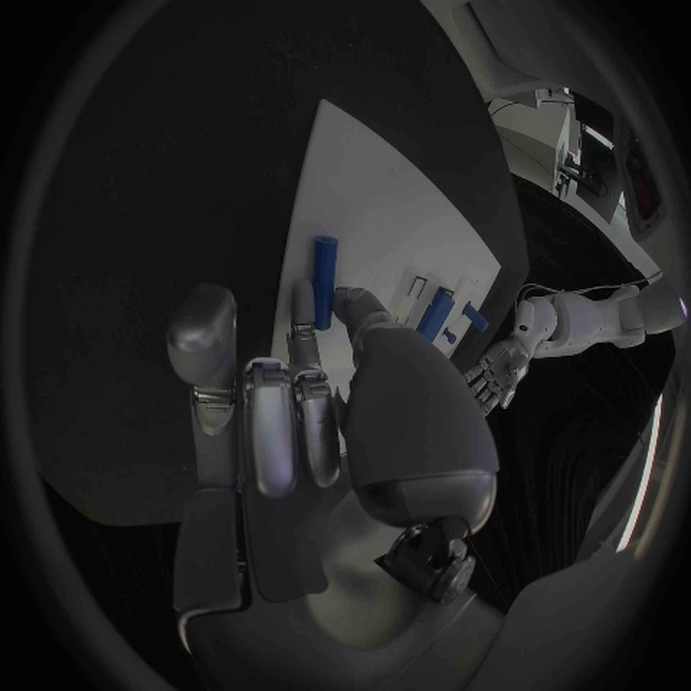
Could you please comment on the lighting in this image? The image is quite dim, with dark edges and a few bright strips of light on the right.
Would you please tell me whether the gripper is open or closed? The hand looks partly closed, with its thumb and a finger on either side of a blue cylinder.
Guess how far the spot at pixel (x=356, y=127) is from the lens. The depth is 0.085 m.
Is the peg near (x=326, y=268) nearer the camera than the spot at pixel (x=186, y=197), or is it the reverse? the spot at pixel (x=186, y=197)
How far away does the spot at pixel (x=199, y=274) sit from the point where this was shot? 0.094 m from the camera.
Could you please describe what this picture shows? A robotic hand is seen close up over a dark surface with a pale board and several blue pieces on it, while another robotic arm and hand are visible to the right.
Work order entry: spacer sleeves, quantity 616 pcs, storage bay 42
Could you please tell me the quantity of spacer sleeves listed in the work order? The work order lists 616 pcs of spacer sleeves.
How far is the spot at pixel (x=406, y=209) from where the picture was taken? Around 0.135 m.
